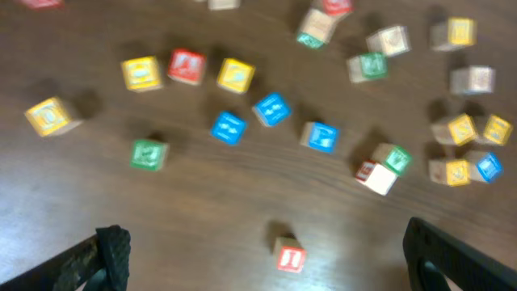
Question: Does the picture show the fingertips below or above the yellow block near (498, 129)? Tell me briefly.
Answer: In the picture, the fingertips are below the yellow block near (498, 129).

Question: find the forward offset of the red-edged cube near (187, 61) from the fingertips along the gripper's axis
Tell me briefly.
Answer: 23.0 centimetres more.

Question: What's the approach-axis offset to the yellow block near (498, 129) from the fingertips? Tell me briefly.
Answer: 25.6 centimetres from the fingertips.

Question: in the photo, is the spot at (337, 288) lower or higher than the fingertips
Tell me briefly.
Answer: The spot at (337, 288) is lower in the photo.

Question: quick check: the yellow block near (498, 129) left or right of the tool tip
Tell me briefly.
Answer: Right, no doubt.

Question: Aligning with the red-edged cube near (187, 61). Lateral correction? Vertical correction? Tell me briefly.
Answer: Translate 7.8 centimetres to the left and 2.8 centimetres up.

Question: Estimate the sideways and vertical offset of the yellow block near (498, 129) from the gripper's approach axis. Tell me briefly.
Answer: Go 32.4 centimetres to the right and 6.3 centimetres down.

